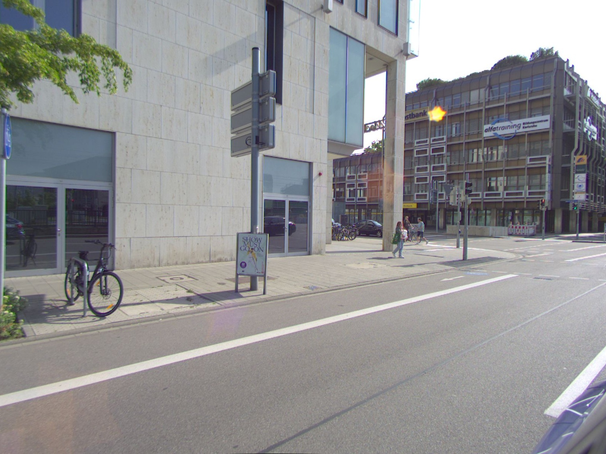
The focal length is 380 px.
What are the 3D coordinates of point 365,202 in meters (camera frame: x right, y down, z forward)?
(11.29, -4.30, 70.08)

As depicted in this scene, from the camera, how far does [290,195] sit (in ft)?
46.5

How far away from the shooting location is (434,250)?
63.6 feet

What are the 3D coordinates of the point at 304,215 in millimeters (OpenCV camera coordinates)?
(47, -432, 15042)

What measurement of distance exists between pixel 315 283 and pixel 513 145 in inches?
1992

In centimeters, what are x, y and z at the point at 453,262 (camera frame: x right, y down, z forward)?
(562, 128, 1456)

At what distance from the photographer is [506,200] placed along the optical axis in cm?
5038

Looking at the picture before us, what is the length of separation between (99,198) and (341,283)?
655 cm

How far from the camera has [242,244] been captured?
26.2 ft

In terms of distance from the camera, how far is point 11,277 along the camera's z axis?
8.06m

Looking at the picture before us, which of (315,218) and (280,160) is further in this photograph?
(315,218)

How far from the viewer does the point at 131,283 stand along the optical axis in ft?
26.6

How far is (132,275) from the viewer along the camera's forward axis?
8.92 meters

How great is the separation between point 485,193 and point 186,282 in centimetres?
5142

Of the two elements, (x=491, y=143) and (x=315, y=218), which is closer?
(x=315, y=218)

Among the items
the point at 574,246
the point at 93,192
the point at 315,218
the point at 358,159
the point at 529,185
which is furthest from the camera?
the point at 358,159

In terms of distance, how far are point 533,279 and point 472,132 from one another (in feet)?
160

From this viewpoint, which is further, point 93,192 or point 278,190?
point 278,190

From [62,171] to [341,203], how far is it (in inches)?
2206

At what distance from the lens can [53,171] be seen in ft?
28.5

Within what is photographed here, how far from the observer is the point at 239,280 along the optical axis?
360 inches

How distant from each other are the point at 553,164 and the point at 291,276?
47.4 meters

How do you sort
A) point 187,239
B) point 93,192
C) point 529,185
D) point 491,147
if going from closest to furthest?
point 93,192, point 187,239, point 529,185, point 491,147
